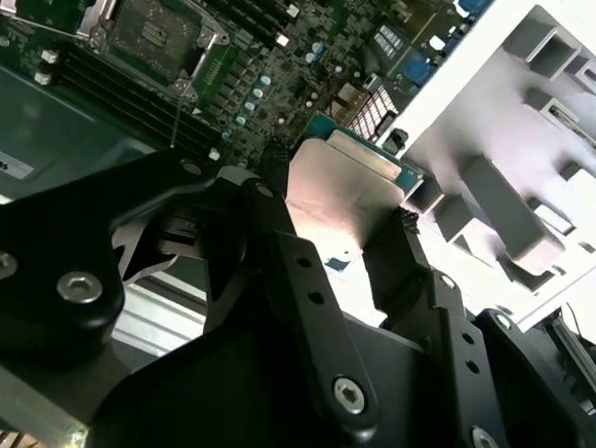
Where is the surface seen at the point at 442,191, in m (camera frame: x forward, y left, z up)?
(0.371, -0.133, 0.030)

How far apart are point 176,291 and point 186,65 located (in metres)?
0.186

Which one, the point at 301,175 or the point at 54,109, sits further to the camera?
the point at 54,109

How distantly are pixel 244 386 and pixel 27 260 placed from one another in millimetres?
39

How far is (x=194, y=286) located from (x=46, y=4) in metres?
0.248

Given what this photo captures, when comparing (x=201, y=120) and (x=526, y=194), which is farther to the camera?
(x=526, y=194)

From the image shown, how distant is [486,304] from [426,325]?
1.503 feet

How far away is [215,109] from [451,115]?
212 millimetres

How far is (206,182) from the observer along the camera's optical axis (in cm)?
10.4

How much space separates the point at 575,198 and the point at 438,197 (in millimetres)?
161

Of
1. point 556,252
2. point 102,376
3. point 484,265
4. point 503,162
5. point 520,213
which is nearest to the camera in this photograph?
point 102,376

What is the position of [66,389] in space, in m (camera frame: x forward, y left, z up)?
(0.058, 0.033, -0.024)

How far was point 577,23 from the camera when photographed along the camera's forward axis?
32.6cm

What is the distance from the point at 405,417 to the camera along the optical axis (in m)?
0.071

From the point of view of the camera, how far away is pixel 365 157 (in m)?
0.137

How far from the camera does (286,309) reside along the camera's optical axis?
7.4 centimetres

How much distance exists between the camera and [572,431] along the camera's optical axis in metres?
0.080

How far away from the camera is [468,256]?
46.3 centimetres

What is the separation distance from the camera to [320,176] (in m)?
0.139

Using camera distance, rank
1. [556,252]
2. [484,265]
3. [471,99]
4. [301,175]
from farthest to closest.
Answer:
[484,265], [471,99], [556,252], [301,175]

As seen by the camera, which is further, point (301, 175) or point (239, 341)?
point (301, 175)

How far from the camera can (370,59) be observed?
32.3cm

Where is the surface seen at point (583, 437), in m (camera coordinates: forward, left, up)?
(0.079, -0.057, -0.042)
